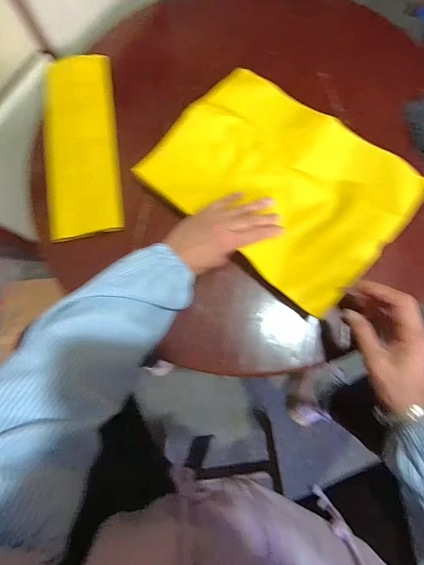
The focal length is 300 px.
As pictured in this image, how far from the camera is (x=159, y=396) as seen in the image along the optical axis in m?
0.920

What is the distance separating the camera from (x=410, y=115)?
500 mm

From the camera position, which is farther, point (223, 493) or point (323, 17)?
point (323, 17)

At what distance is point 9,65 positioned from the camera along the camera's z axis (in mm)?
505

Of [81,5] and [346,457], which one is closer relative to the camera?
[81,5]

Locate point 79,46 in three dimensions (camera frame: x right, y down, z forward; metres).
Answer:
(-0.284, -0.507, 0.592)

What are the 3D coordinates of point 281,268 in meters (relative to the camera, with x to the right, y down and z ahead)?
(0.098, -0.022, 0.421)

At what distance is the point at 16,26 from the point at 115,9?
0.805 feet

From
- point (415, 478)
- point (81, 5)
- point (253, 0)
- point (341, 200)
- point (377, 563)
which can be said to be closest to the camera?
point (377, 563)

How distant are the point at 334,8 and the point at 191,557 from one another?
2.710 feet

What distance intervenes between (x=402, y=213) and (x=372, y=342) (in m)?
0.188

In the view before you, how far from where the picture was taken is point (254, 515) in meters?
0.250

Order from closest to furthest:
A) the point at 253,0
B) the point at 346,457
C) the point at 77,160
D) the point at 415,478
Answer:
the point at 415,478 < the point at 77,160 < the point at 253,0 < the point at 346,457

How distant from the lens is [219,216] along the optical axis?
39.7cm

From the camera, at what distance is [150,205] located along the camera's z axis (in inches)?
18.68

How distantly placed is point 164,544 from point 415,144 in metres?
0.629

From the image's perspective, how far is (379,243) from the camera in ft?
1.347

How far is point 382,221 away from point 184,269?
280 mm

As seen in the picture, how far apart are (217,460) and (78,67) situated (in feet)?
3.286

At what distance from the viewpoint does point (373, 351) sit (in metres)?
0.353

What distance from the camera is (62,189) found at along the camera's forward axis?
48.4cm

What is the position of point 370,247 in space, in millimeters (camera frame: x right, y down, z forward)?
(219, -50, 411)

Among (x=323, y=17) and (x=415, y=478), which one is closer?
(x=415, y=478)
